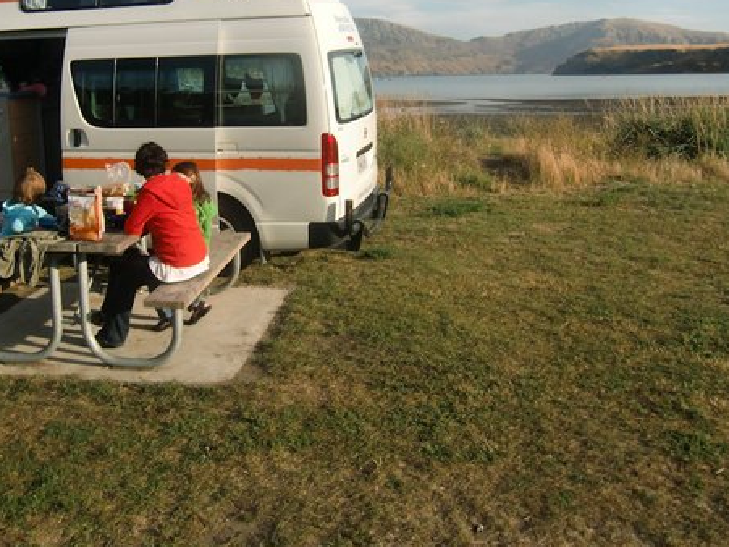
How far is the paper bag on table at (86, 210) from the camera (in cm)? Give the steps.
Opposite edges: (88, 189), (88, 241)
Real span ≈ 34.1 cm
Span in the image = 241 − 189 = 52 px
Focal length ≈ 780 px
Distance from the camera = focal length × real span ÷ span in the image = 780 × 34.1 ÷ 52 = 511.5 cm
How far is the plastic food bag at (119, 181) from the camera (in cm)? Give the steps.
Opposite edges: (101, 184), (142, 184)
Real span ≈ 33.3 cm
Span in the image = 142 − 101 = 41 px
Distance from the camera = focal length × real span ÷ span in the image = 780 × 33.3 ÷ 41 = 633.5 cm
